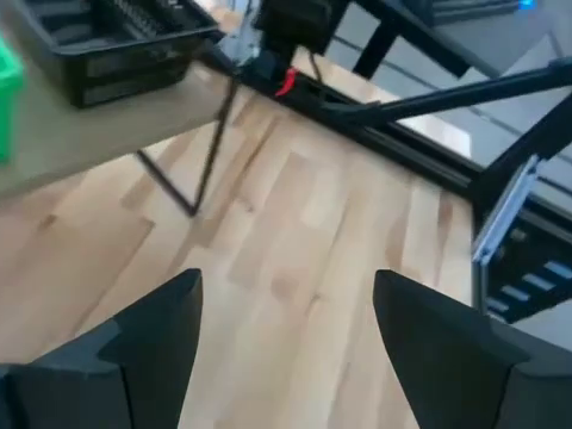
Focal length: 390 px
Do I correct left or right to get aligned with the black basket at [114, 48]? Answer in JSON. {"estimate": "left"}
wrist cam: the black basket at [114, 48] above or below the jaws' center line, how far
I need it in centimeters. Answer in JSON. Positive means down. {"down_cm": -7.2}
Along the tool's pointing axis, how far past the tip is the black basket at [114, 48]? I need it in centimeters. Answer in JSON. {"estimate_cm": 14.2}
